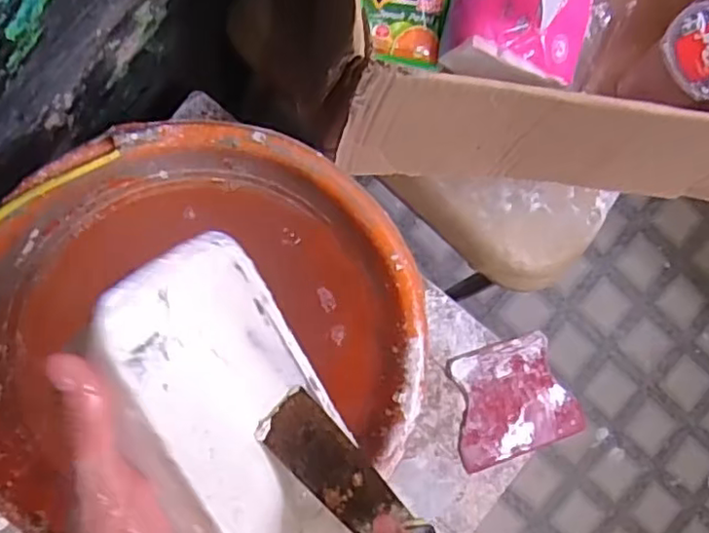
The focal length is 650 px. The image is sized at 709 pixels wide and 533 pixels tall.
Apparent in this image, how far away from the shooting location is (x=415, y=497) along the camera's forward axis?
1.913 ft

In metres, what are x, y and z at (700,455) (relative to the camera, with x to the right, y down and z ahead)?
(0.603, 0.330, 1.130)

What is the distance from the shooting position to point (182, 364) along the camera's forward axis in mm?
317

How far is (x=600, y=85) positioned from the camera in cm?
56.3

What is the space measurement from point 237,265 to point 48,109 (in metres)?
0.212

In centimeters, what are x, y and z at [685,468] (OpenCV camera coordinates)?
(57.5, 35.2, 112.7)

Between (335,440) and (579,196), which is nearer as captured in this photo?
(335,440)

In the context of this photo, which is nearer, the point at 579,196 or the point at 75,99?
the point at 75,99

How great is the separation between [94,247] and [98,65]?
0.415 ft

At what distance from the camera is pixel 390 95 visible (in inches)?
14.85

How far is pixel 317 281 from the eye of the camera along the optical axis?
1.468 ft

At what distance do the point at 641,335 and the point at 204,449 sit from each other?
98.0 cm

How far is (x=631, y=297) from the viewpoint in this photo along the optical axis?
1.104m

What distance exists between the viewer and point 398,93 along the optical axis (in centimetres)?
37.2

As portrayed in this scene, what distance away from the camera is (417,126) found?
41.1cm

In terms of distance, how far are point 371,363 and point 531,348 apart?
226mm

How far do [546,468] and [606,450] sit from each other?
0.378 feet

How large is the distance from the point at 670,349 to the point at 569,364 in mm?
178

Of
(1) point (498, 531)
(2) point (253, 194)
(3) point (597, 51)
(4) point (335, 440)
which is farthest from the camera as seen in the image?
(1) point (498, 531)

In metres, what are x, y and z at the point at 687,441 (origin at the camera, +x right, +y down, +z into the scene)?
(0.578, 0.305, 1.128)

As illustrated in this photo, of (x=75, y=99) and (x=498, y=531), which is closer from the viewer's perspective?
(x=75, y=99)

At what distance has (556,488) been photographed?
3.562ft

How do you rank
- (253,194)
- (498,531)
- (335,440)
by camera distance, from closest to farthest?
(335,440)
(253,194)
(498,531)
